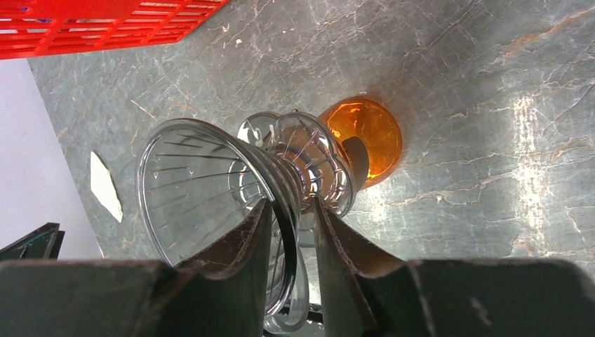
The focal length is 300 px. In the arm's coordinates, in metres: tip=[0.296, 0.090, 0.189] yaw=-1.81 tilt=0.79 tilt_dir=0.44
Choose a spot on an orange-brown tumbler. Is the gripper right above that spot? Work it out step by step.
Orange-brown tumbler: pixel (372, 134)
Spot straight below the gripper: (331, 179)
Error right in the image ≈ -0.013 m (as if seen from straight overhead; perspective puts the point's pixel right of the landing spot)
Error up in the image ≈ 0.008 m
Image right, in the arm's axes = (cos(yaw), sin(yaw)) = (cos(-1.81), sin(-1.81)) = (-0.237, -0.972)
Image up, in the arm's axes = (-sin(yaw), cos(yaw)) = (0.972, -0.237)
Move = error right × image right + error up × image up = -0.013 × (-0.237, -0.972) + 0.008 × (0.972, -0.237) = (0.011, 0.011) m
New position = tip + move = (0.296, 0.090) + (0.011, 0.011) = (0.307, 0.101) m
Length of the move = √(0.011² + 0.011²) = 0.016 m
Lined up (within 0.02 m)? 0.016 < 0.02, so yes
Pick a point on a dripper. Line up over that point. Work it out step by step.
Dripper: pixel (196, 190)
Spot straight below the gripper: (331, 179)
Error right in the image ≈ -0.066 m
Error up in the image ≈ -0.005 m
Image right, in the arm's axes = (cos(yaw), sin(yaw)) = (cos(-1.81), sin(-1.81)) = (-0.237, -0.972)
Image up, in the arm's axes = (-sin(yaw), cos(yaw)) = (0.972, -0.237)
Move = error right × image right + error up × image up = -0.066 × (-0.237, -0.972) + (-0.005) × (0.972, -0.237) = (0.011, 0.065) m
New position = tip + move = (0.296, 0.090) + (0.011, 0.065) = (0.307, 0.155) m
Length of the move = √(0.011² + 0.065²) = 0.066 m
Lined up before moving (within 0.02 m)? 0.066 ≥ 0.02, so no
